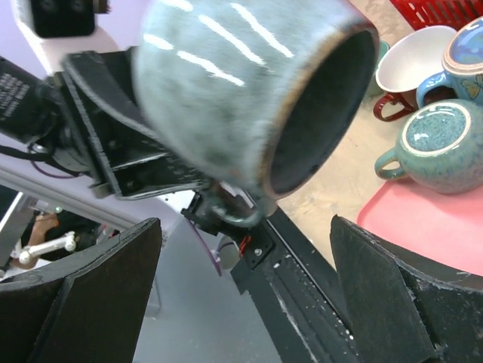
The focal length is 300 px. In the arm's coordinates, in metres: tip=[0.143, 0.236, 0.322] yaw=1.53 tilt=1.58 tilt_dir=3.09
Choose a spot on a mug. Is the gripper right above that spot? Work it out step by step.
Mug: pixel (241, 91)
Going straight down, the gripper lands at: (452, 336)
Gap right in the picture ≈ 0.053 m, ignoring height (the point only appears left of the landing spot because of the viewpoint)
Gap up in the picture ≈ -0.002 m
Picture right, in the arm's axes = (cos(yaw), sin(yaw)) = (cos(1.53), sin(1.53)) = (0.041, 0.999)
Picture up, in the arm's axes = (-sin(yaw), cos(yaw)) = (-0.999, 0.041)
Move = gap right × picture right + gap up × picture up = 0.053 × (0.041, 0.999) + (-0.002) × (-0.999, 0.041) = (0.004, 0.053) m
New position = tip + move = (0.143, 0.236) + (0.004, 0.053) = (0.147, 0.289) m
Distance to move = √(0.004² + 0.053²) = 0.053 m
Lined up (within 0.02 m)? 0.053 ≥ 0.02, so no
